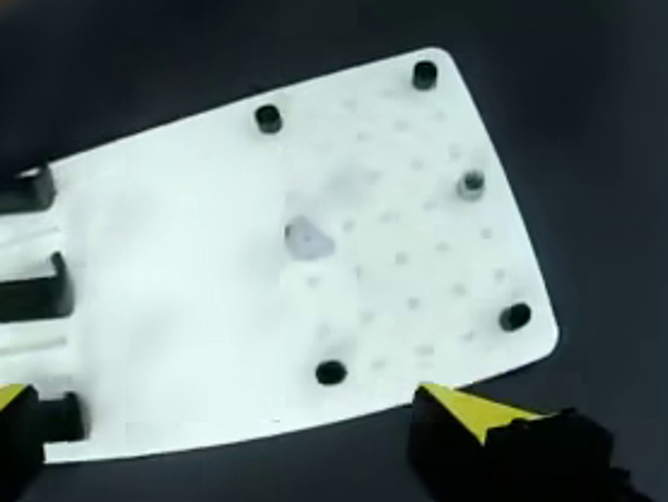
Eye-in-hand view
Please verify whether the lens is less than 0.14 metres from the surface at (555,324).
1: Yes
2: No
2
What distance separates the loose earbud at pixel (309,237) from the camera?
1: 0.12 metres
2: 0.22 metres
2
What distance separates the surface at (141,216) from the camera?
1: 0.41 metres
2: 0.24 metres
2
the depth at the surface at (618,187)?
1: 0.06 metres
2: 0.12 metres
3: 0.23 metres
3
